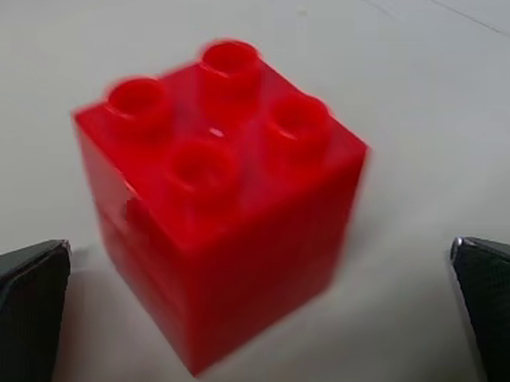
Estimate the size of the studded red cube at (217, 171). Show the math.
True span ≈ 4.5 cm
Opposite edges: (153, 77), (306, 302)
Span in pixels = √((306 − 153)² + (302 − 77)²) = 272 px
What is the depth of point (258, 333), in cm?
9.3
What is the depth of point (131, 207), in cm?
7.7
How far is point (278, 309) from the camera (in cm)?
9.1
